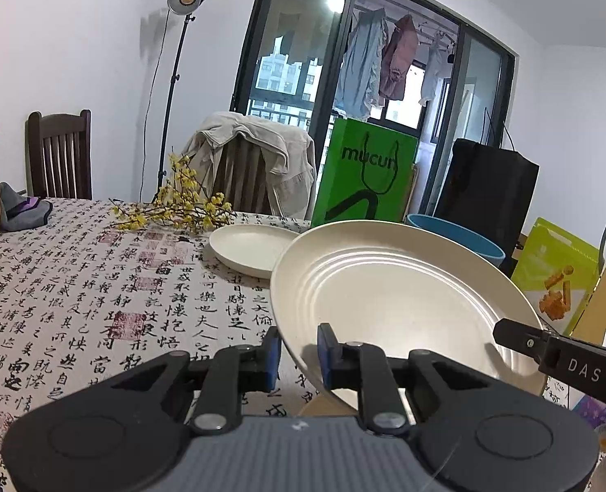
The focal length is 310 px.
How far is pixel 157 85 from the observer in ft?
4.957

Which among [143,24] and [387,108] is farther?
[387,108]

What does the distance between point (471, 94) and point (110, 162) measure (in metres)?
3.058

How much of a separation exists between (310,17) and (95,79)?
5.376ft

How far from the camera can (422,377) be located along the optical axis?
0.076m

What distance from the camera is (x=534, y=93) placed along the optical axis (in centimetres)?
220.2

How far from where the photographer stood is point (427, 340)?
18.9 cm

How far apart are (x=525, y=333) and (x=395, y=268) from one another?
0.389 ft

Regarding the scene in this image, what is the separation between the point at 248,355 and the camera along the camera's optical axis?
93 millimetres

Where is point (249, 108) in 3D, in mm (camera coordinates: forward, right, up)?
(2107, -399, 1032)

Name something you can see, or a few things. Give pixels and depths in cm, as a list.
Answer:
- large cream plate [394,296]: 21.8 cm
- patterned tablecloth [100,296]: 33.9 cm
- small cream plate [251,247]: 58.5 cm

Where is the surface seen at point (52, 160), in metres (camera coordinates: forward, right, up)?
(0.764, -0.864, 0.309)

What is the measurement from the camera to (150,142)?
1644mm

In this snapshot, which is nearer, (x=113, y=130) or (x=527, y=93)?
(x=113, y=130)

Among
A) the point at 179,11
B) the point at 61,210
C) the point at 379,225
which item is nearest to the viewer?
the point at 379,225

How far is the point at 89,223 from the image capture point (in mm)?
536

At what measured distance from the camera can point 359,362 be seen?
0.088 meters

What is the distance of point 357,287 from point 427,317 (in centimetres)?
5.8
